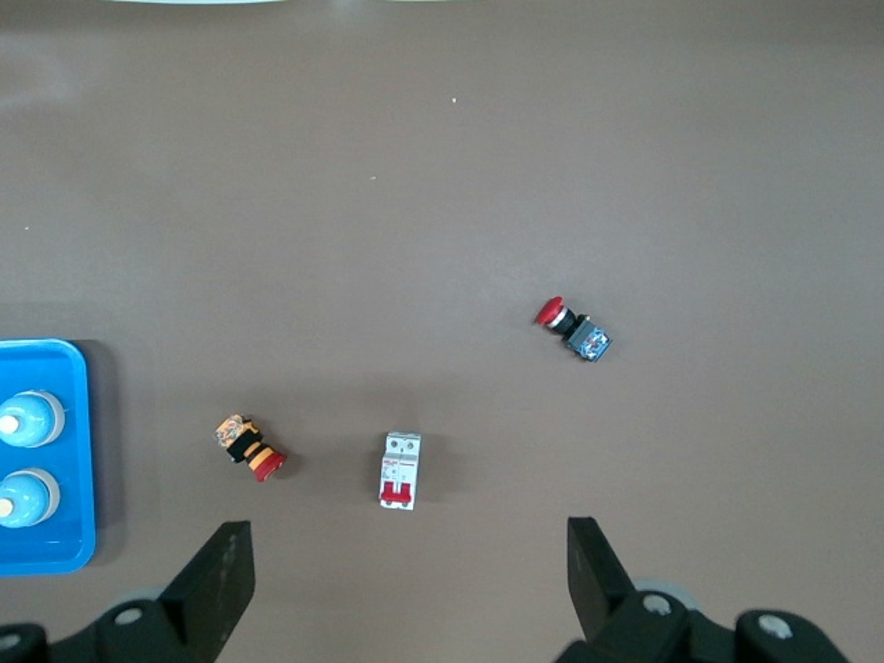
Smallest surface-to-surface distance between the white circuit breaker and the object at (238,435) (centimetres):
11cm
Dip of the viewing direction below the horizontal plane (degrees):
89°
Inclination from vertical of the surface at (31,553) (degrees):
33°
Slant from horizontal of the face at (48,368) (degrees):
2°
